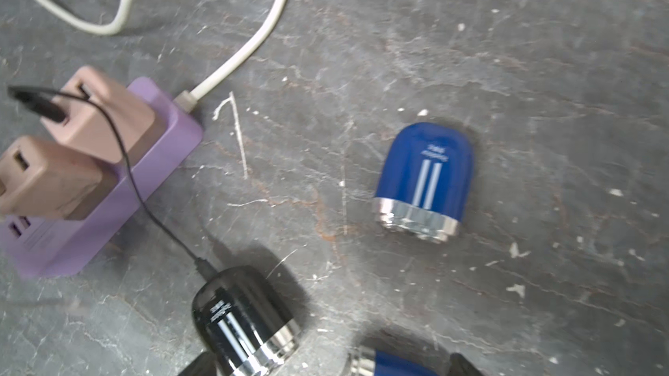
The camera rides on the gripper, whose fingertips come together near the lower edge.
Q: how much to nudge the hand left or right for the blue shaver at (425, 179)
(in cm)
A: 5.4 to the right
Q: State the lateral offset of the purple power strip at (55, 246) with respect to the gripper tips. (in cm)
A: 19.9 to the left
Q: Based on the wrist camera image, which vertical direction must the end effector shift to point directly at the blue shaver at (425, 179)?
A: up
